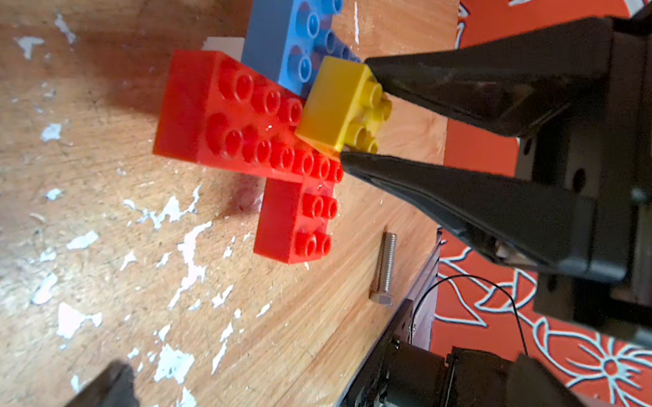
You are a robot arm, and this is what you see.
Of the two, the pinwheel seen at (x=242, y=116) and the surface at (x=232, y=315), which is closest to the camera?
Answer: The pinwheel seen at (x=242, y=116) is closer.
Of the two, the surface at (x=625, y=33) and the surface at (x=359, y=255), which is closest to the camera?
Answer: The surface at (x=625, y=33) is closer.
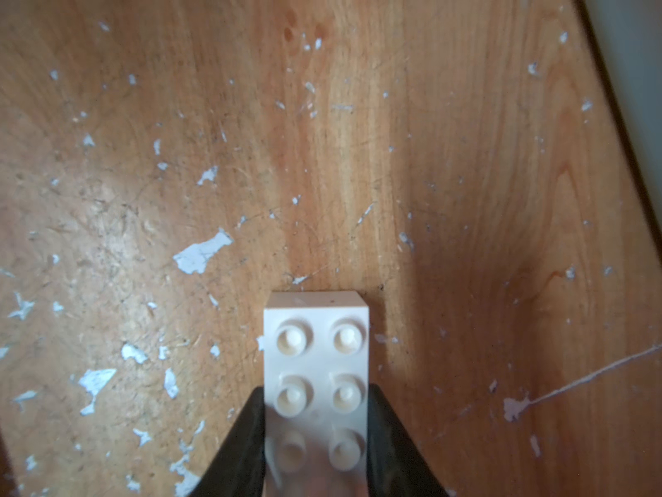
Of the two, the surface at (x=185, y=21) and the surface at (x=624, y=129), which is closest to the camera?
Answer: The surface at (x=185, y=21) is closer.
